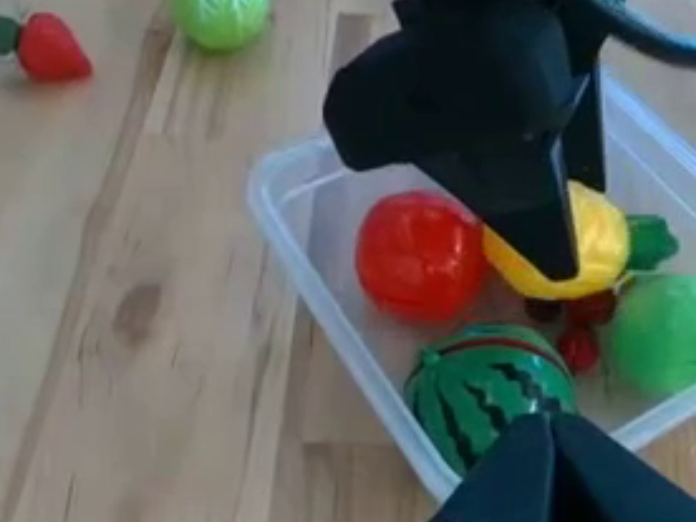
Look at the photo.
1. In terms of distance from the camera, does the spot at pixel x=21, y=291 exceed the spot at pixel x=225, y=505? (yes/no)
yes
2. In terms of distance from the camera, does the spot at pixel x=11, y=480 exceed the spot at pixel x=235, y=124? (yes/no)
no
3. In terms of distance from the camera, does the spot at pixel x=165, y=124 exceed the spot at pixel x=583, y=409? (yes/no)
yes
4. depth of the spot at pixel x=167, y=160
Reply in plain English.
17.5 inches.
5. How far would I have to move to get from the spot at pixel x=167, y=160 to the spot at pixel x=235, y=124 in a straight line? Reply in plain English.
My estimate is 1.7 inches.
